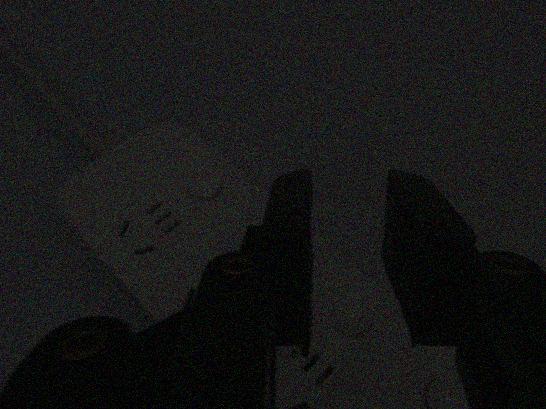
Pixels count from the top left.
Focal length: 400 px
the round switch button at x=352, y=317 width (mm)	14
